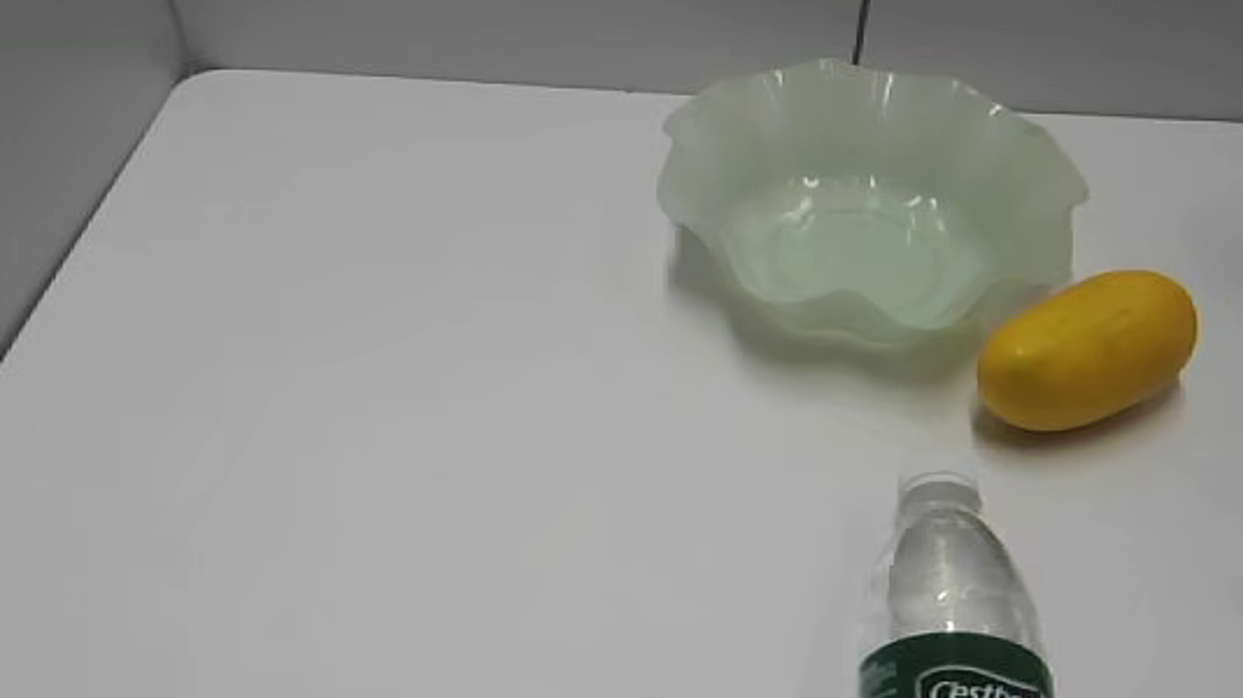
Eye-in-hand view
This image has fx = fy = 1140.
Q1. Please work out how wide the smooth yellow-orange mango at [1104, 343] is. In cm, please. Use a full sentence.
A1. The smooth yellow-orange mango at [1104, 343] measures 5.8 centimetres across.

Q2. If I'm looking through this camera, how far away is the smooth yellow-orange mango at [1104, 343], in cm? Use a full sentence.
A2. The estimated depth of the smooth yellow-orange mango at [1104, 343] from the camera is 49.2 centimetres.

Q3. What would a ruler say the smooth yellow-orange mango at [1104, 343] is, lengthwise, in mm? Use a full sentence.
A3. Lengthwise, the smooth yellow-orange mango at [1104, 343] comes in at around 104 millimetres.

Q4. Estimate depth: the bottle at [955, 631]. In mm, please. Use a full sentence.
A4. The distance from the camera to the bottle at [955, 631] is 374 millimetres.

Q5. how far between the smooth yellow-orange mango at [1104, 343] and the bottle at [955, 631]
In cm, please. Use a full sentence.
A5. Going straight from the smooth yellow-orange mango at [1104, 343] to the bottle at [955, 631] covers 18.2 centimetres.

